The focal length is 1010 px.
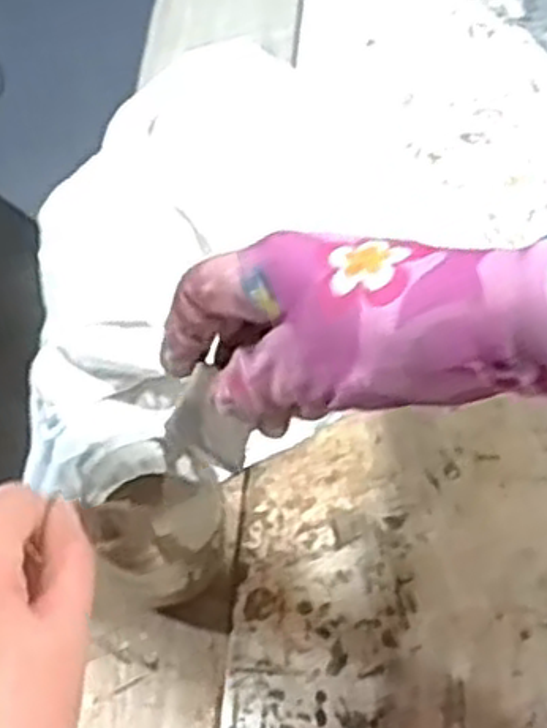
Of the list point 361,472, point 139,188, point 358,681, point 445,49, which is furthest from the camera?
point 445,49

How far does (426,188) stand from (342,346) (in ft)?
1.117

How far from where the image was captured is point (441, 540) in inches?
19.63

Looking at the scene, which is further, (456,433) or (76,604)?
(456,433)

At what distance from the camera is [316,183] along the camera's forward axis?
0.626m

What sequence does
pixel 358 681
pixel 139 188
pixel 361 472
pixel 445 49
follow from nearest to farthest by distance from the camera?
pixel 358 681, pixel 361 472, pixel 139 188, pixel 445 49

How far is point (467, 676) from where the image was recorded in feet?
1.517

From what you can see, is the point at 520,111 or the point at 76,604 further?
the point at 520,111

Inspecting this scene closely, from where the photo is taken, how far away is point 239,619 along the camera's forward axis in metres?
0.475

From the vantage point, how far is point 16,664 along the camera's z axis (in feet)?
1.020

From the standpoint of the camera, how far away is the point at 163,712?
453mm

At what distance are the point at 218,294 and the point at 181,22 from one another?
0.407 metres

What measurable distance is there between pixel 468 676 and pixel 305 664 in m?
0.078

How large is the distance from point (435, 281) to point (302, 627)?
234 millimetres

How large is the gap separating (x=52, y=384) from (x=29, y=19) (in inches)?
51.16

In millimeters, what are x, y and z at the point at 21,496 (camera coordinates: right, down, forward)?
(-90, 48, 363)

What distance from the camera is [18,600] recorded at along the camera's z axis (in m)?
0.327

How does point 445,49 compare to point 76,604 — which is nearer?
point 76,604

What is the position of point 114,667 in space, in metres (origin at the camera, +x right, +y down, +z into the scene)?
(-0.074, 0.142, 0.466)

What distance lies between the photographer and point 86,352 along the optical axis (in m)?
0.540

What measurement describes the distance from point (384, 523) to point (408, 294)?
0.230m

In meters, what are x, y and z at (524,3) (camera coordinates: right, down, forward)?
(0.175, -0.249, 0.719)

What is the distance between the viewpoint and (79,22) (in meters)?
1.633
